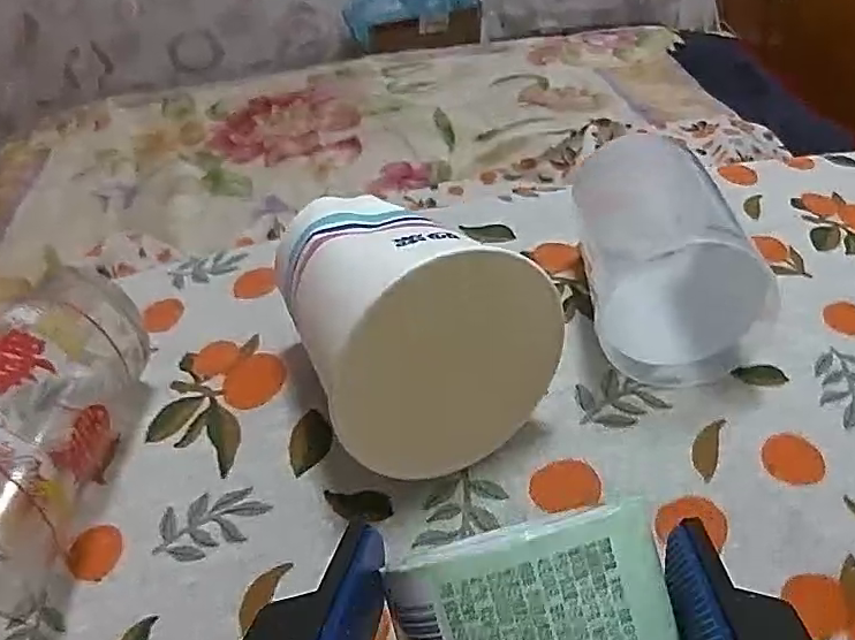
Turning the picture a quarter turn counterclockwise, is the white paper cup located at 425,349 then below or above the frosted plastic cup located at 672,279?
below
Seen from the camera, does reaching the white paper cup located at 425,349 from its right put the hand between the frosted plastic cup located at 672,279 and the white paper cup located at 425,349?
yes
